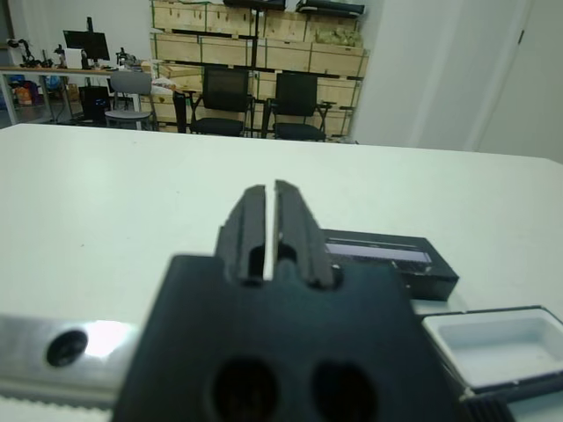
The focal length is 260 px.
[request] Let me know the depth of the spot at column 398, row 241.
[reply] 225 millimeters
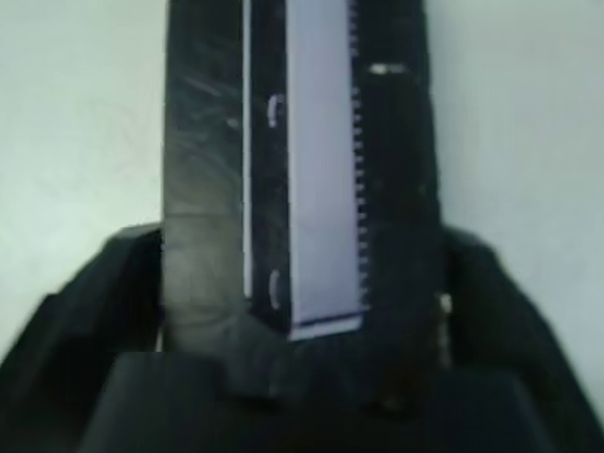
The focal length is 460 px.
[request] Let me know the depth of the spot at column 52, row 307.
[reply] 76 millimeters
